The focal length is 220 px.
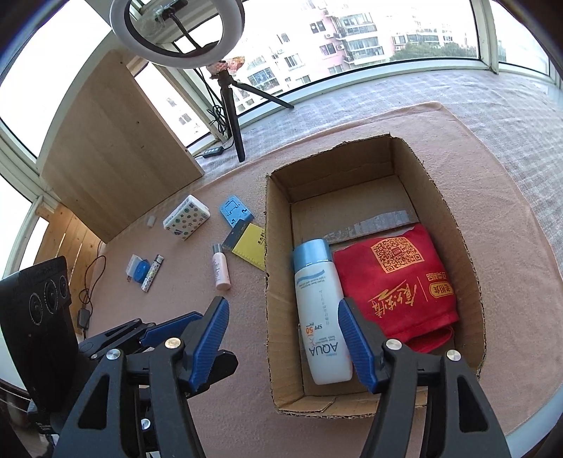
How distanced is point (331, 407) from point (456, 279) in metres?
0.15

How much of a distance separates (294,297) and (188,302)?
0.594ft

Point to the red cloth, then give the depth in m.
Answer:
[398,285], 0.147 m

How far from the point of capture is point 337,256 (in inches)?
8.34

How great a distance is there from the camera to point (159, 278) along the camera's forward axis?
1.212 ft

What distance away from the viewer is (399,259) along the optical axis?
0.16m

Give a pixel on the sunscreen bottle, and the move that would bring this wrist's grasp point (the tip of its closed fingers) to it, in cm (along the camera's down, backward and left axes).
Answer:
(322, 314), offset (2.5, -5.5, -3.4)

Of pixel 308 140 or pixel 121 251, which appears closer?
pixel 308 140

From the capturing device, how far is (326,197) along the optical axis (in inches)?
10.96

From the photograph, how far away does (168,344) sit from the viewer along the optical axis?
0.07 metres

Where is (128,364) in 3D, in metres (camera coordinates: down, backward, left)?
(0.047, -0.060, 0.061)

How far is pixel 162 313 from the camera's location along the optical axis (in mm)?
325

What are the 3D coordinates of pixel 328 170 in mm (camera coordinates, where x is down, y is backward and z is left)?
(-92, -253, -57)

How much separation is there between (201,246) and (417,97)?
52.1 centimetres

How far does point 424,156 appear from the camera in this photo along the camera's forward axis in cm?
24.3

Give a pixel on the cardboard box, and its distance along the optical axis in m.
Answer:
[278, 275], 0.211 m

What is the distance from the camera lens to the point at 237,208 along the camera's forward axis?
343 mm

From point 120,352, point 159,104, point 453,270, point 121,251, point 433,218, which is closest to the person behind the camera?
point 120,352

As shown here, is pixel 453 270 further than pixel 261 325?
No

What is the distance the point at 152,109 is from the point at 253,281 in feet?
1.34
